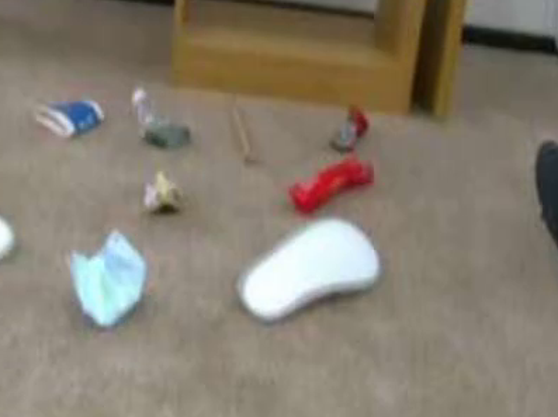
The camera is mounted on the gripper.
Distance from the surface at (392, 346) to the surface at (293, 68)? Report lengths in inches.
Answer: 30.4
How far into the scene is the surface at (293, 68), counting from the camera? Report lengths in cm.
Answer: 162.9
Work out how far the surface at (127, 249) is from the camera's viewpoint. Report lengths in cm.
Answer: 93.5
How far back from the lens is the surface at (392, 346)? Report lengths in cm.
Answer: 98.0
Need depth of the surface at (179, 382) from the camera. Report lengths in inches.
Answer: 33.5
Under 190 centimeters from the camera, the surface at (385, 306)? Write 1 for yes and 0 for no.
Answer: 1
